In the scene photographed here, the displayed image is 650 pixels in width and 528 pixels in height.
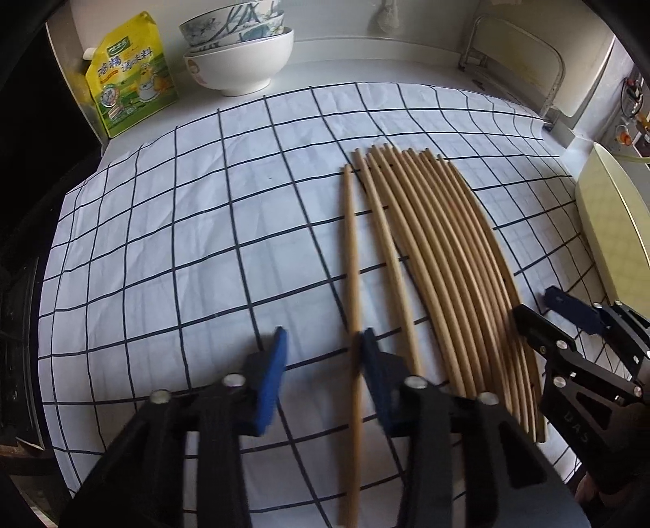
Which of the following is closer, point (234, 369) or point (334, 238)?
point (234, 369)

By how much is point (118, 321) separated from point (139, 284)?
32mm

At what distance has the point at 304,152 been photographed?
0.601 ft

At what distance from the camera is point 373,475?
9.5 cm

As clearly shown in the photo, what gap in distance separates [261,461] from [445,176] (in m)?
0.231

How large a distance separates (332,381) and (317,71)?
14.80 inches

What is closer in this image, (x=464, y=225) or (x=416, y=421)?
(x=416, y=421)

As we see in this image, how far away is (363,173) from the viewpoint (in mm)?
173

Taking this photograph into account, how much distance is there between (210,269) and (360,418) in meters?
0.121

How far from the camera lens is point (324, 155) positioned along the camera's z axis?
0.597 feet

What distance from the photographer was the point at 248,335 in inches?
5.00

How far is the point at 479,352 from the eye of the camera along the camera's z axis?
0.391 feet

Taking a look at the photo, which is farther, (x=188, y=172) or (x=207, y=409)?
(x=188, y=172)

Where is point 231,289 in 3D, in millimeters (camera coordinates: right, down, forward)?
(-54, 10, 138)

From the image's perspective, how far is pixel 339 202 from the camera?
0.534ft

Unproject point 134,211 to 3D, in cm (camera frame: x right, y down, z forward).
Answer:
(-16.2, -5.2, 16.2)

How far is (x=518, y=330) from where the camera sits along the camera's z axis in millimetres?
123
